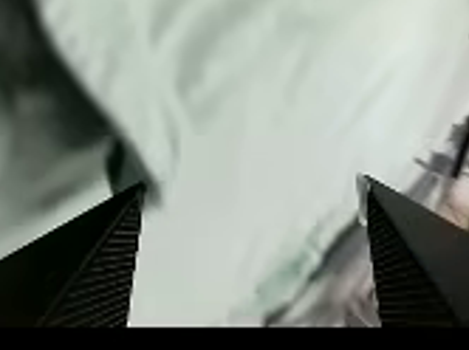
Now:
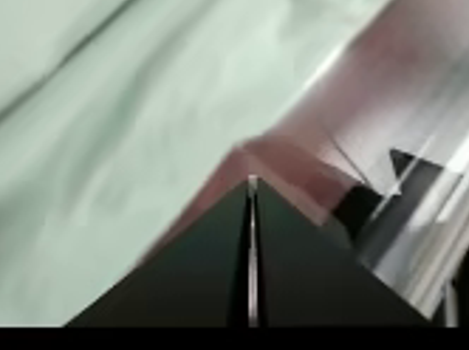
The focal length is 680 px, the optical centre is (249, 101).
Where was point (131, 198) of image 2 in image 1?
[340, 56]
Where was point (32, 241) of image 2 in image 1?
[309, 49]
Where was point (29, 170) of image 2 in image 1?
out of view
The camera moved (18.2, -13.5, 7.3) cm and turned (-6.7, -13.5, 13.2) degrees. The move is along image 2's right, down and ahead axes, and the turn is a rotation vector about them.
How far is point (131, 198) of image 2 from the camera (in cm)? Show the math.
Same point in image 1: (340, 56)
Lens distortion: small
With the camera's turn undone = (340, 56) rotated by (6.7, 13.5, -13.2) degrees = (490, -70)
Parallax in x = 490 − 131 = 359 px
Pixels from centre = 490 − 249 = 241 px
Depth = (focal length × move right − pixels from centre × move ahead) / parallax = (680 × 18.2 − 241 × 7.3) / 359 = (12376 − 1759.3) / 359 = 10616.7 / 359 = 29.6 cm
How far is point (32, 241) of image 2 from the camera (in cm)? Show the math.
Same point in image 1: (309, 49)
Lens distortion: small
With the camera's turn undone = (309, 49) rotated by (6.7, 13.5, -13.2) degrees = (454, -69)
Parallax in x = 454 − 32 = 422 px
Pixels from centre = 454 − 249 = 205 px
Depth = (focal length × move right − pixels from centre × move ahead) / parallax = (680 × 18.2 − 205 × 7.3) / 422 = (12376 − 1496.5) / 422 = 10879.5 / 422 = 25.8 cm
